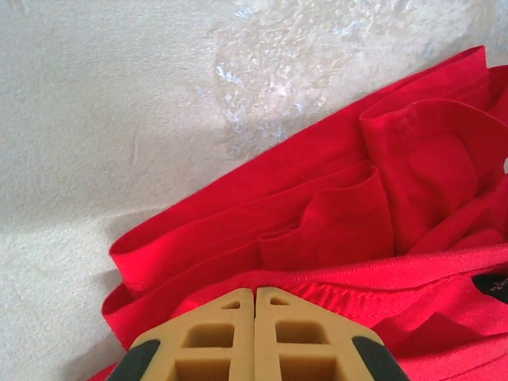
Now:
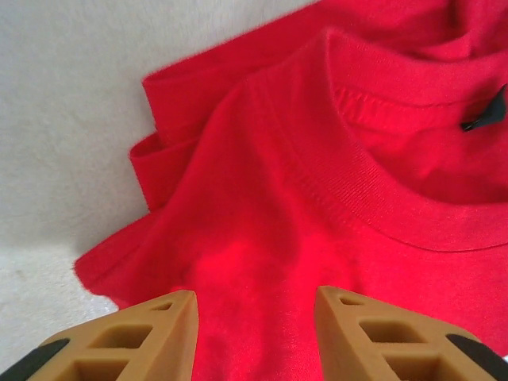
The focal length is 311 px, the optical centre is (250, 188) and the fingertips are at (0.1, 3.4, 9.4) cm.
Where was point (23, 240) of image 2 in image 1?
out of view
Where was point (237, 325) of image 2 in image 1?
out of view
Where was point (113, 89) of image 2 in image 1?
[69, 241]
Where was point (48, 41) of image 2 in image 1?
[9, 214]
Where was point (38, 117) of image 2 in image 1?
[4, 275]
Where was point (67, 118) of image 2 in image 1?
[29, 271]
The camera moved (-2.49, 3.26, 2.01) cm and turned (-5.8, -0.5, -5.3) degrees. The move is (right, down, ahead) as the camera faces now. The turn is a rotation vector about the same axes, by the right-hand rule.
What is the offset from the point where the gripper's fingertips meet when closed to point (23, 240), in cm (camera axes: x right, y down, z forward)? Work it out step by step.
Match in image 1: out of view, so can't triangulate
Estimated depth ≈ 10.2 cm
Right of the camera ≈ -7.6 cm
Down from the camera ≈ 1.7 cm
From the fingertips = (right, down, depth) − fingertips = (-7.6, 1.7, 10.2) − (0.1, 3.4, 9.4) = (-7.7, -1.7, 0.8) cm
Between the fingers? no
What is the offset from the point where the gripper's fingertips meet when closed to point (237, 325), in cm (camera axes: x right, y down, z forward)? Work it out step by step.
Match in image 1: out of view, so can't triangulate
Estimated depth ≈ 12.2 cm
Right of the camera = (x − centre x) × depth ÷ focal length = (237 − 250) × 12.2 ÷ 311 = -0.5 cm
Down from the camera = (y − centre y) × depth ÷ focal length = (325 − 188) × 12.2 ÷ 311 = 5.4 cm
From the fingertips = (right, down, depth) − fingertips = (-0.5, 5.4, 12.2) − (0.1, 3.4, 9.4) = (-0.6, 2.0, 2.8) cm
Between the fingers? no
